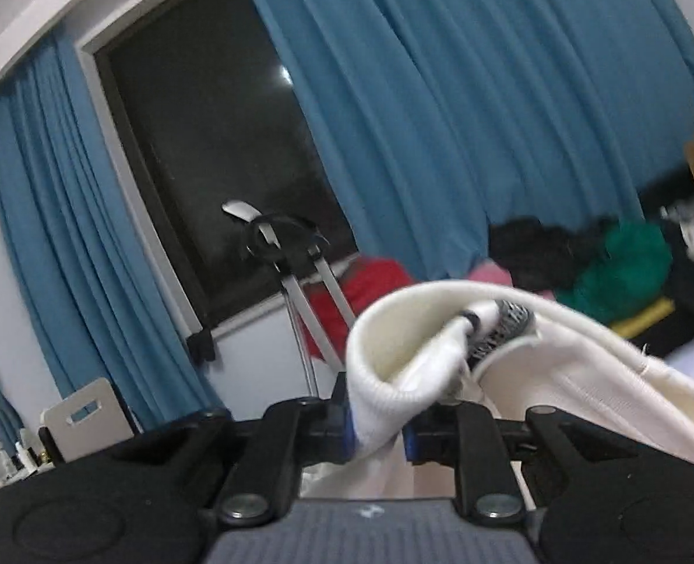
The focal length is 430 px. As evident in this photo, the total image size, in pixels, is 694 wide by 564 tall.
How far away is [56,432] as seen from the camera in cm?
97.1

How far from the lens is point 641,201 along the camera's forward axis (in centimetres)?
121.7

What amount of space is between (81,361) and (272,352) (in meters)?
0.976

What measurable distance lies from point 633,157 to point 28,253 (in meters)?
2.627

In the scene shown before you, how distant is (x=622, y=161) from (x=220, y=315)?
64.07 inches

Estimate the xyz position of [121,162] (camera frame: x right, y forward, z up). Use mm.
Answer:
(-1034, 1733, 541)

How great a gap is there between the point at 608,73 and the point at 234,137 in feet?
4.729

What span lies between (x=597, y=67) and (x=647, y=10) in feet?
1.260

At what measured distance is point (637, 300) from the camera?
79.6 centimetres

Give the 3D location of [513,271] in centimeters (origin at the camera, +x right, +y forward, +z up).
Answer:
(46.6, 115.3, 3.1)

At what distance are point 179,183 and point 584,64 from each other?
1659 millimetres

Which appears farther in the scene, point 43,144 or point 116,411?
point 43,144

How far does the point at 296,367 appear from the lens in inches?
64.85

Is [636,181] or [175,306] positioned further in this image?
[175,306]

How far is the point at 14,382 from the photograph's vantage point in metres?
1.567

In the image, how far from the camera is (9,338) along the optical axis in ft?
5.326

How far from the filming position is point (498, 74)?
1271mm

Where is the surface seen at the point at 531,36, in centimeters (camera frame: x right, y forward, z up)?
(62.0, 121.7, 84.9)

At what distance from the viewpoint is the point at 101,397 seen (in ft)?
3.956

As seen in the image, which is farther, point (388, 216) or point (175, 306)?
point (175, 306)

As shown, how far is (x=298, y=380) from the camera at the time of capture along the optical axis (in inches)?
65.13
